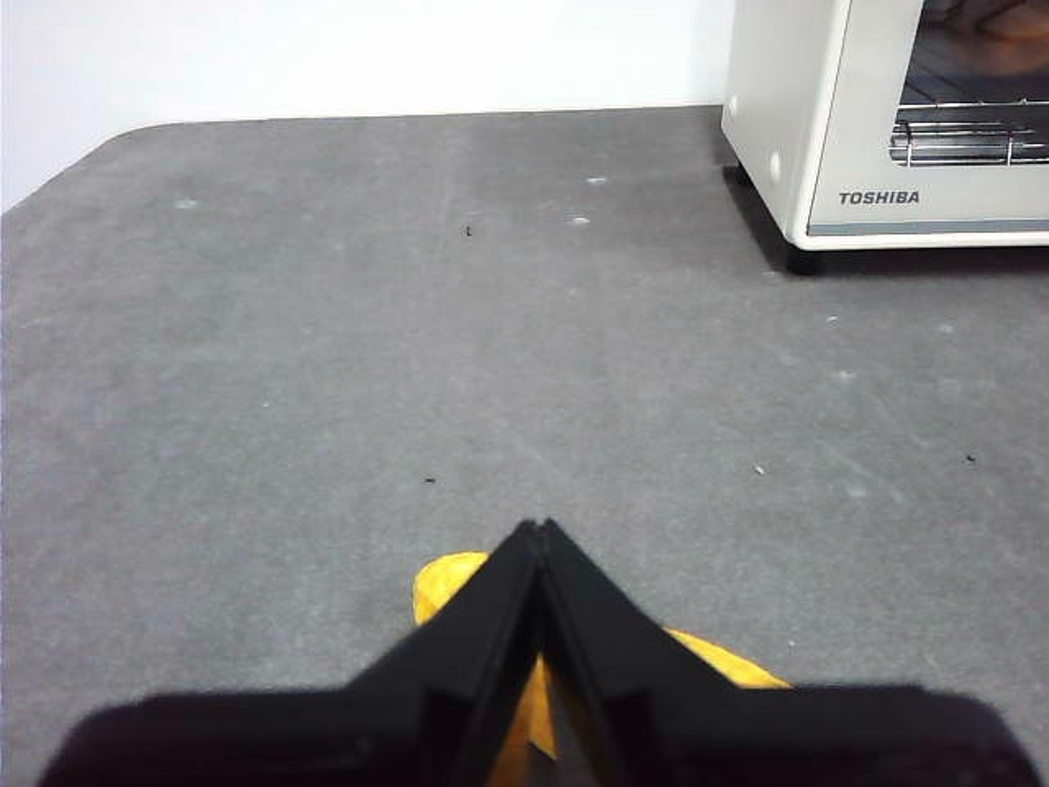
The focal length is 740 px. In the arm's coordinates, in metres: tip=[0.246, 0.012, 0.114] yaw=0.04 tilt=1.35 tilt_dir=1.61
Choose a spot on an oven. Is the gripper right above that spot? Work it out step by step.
Oven: at (789, 113)
Going straight down, the gripper lands: below the picture
Offset right in the picture ≈ 0.134 m
Offset up in the picture ≈ 0.332 m
Picture right, in the arm's axes = (cos(yaw), sin(yaw)) = (cos(0.04), sin(0.04)) = (0.999, 0.040)
Picture up, in the arm's axes = (-sin(yaw), cos(yaw)) = (-0.040, 0.999)
Move = offset right × picture right + offset up × picture up = 0.134 × (0.999, 0.040) + 0.332 × (-0.040, 0.999) = (0.121, 0.337) m
New position = tip + move = (0.246, 0.012) + (0.121, 0.337) = (0.367, 0.349) m
Length of the move = √(0.121² + 0.337²) = 0.358 m
Lined up (within 0.02 m)? 0.358 ≥ 0.02, so no
